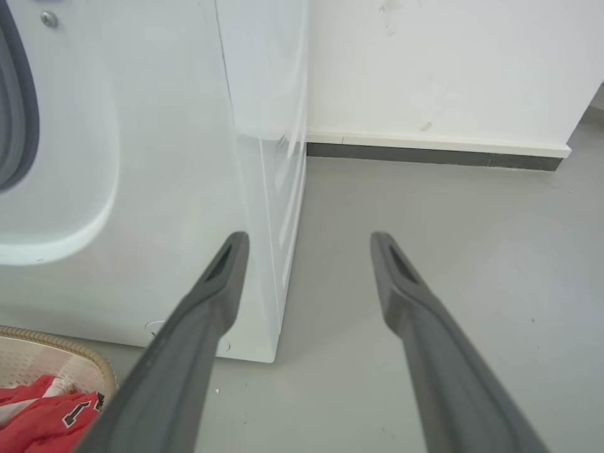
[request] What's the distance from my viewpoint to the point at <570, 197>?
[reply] 76 cm
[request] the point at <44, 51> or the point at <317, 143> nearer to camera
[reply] The point at <44, 51>
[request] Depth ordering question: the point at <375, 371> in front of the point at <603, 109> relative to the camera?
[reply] Yes
